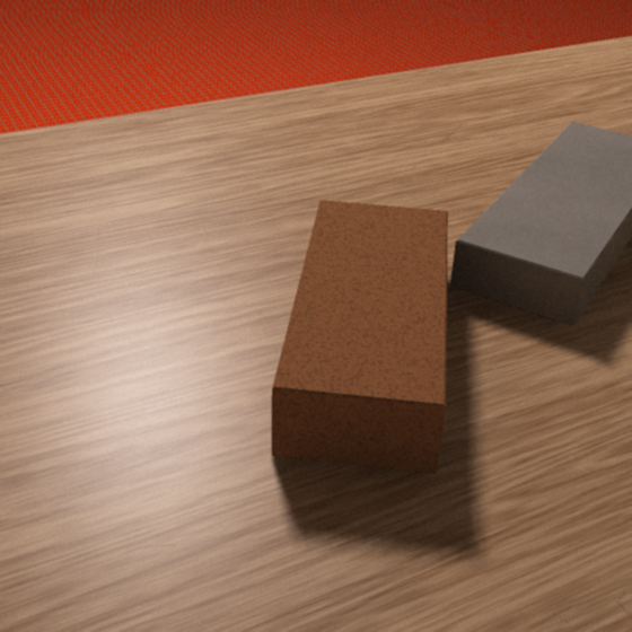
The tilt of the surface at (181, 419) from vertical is 90°.
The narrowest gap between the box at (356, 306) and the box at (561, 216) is 0.4 centimetres.
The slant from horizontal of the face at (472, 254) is 90°.
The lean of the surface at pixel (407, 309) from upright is 90°.
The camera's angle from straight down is 56°.
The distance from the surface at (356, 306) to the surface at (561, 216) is 13.8 centimetres.
